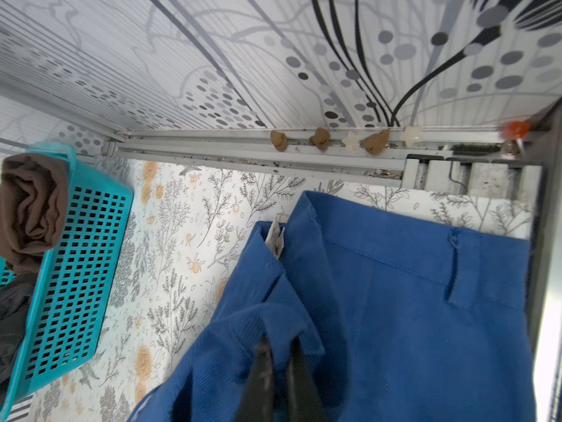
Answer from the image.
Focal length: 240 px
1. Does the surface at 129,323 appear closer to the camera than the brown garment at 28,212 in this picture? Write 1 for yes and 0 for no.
0
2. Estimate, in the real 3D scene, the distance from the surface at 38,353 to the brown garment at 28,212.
0.190 meters
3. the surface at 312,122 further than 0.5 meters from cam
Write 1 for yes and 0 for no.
0
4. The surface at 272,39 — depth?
0.180 meters
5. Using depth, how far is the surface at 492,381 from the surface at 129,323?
0.434 meters
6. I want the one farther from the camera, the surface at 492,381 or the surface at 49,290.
the surface at 49,290
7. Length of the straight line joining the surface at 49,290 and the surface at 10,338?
0.059 meters
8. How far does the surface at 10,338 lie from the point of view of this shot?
0.281 meters
